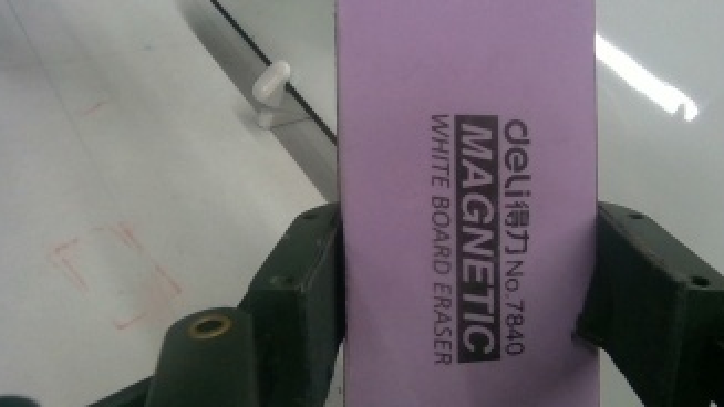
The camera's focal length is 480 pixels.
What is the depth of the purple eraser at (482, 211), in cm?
8.8
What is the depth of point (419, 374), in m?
0.087
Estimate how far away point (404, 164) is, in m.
0.085
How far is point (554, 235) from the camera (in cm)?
8.8
